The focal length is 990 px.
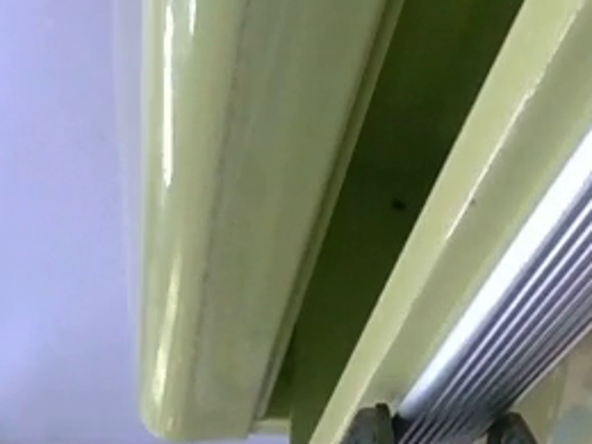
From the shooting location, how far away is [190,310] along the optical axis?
22.4 cm

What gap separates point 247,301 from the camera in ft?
0.726

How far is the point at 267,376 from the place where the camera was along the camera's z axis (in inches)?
10.33

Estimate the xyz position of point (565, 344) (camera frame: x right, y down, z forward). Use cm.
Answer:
(3.0, 1.4, 10.6)

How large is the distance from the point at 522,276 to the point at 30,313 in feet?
2.503

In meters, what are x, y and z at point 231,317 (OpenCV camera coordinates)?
(-0.014, 0.022, 0.227)

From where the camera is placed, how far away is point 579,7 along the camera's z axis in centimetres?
7.1

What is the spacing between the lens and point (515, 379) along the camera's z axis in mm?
115

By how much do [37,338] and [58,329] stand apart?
1.8 cm

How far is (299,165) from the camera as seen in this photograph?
0.175m

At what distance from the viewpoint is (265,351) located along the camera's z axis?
247 mm

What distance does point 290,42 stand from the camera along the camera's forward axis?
14.6cm

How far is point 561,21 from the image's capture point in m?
0.074

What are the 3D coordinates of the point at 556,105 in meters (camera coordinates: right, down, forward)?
(0.021, -0.010, 0.079)
